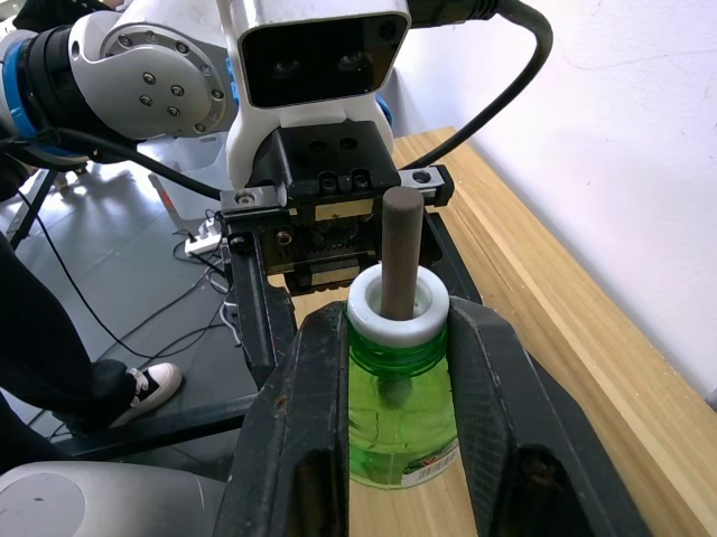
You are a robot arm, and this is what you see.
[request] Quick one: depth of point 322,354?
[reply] 7.5 cm.
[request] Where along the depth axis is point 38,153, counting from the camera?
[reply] 23.4 cm.
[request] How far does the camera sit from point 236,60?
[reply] 11.4 cm.
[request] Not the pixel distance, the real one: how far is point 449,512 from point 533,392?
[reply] 23.2 cm.
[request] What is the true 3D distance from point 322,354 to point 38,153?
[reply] 24.6 cm.
